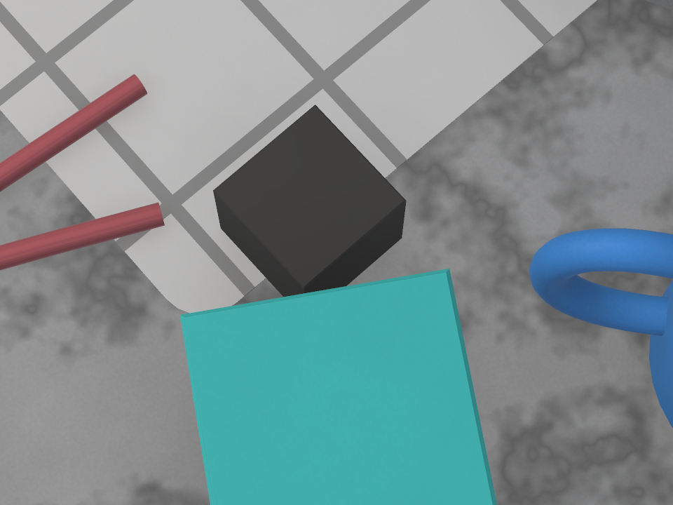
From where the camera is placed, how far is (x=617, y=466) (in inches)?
19.42

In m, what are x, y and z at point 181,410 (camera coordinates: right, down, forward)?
(-0.040, 0.041, 0.497)

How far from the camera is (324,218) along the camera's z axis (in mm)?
475

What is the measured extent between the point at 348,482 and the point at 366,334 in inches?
1.35

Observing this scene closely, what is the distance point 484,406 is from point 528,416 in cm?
1.2

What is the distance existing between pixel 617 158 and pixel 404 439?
0.408ft

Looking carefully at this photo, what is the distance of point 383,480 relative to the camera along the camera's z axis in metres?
0.429

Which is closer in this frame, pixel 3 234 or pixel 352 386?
pixel 352 386

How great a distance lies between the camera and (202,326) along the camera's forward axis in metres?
0.438

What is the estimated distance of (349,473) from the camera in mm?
429

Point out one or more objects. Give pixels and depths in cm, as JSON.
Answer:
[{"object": "block", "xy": [310, 208], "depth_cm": 47.6}]

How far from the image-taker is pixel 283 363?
0.436 meters

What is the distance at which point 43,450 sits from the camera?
1.621 ft

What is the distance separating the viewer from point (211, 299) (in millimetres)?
505

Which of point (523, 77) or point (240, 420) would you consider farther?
point (523, 77)

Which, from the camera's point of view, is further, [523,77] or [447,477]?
[523,77]

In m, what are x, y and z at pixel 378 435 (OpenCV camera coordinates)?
(0.009, 0.041, 0.431)

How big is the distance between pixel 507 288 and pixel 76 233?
115 millimetres
